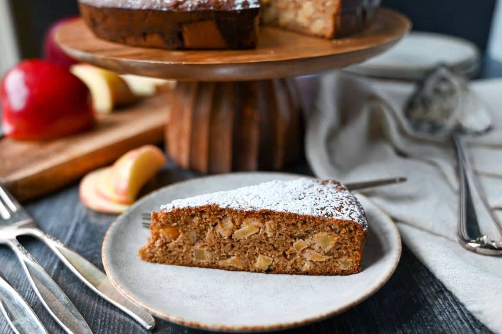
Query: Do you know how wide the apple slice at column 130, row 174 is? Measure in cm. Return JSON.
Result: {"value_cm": 2.4}
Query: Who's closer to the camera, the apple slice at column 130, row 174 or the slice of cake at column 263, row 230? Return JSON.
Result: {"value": "slice of cake"}
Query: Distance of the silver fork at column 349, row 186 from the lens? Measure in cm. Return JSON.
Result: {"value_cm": 47.1}
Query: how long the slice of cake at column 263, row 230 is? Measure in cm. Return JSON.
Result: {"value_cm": 12.1}
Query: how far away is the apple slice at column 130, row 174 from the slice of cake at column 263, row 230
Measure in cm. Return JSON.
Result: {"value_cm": 11.8}
